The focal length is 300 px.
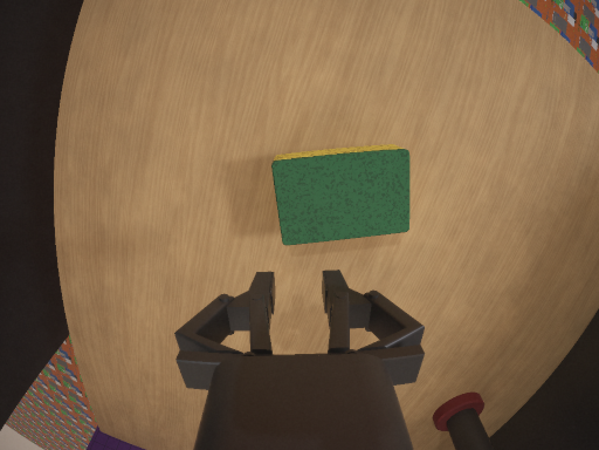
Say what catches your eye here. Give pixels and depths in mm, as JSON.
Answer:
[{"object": "sponge", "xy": [342, 193], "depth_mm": 219}]

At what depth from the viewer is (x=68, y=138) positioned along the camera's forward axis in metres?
0.229

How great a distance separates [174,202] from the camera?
0.841ft

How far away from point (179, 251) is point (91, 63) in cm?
20.2

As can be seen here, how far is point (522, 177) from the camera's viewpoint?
24.9 cm

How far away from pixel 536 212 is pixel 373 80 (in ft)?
0.761

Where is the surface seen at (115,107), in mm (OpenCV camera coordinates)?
(-165, -106, 222)

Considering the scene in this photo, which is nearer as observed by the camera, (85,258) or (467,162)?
(467,162)

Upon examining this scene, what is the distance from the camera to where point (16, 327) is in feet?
1.332

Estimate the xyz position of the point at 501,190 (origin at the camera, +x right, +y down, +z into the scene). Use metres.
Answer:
(0.202, -0.035, 0.254)

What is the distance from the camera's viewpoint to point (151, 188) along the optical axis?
251 millimetres

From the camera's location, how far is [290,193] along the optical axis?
219mm

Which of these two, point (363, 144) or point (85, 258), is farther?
point (85, 258)

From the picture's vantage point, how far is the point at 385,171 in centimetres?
21.3

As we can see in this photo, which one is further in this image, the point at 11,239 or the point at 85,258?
the point at 11,239

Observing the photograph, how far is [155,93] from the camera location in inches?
8.66

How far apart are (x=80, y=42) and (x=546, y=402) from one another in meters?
0.865

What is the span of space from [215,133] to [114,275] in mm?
195
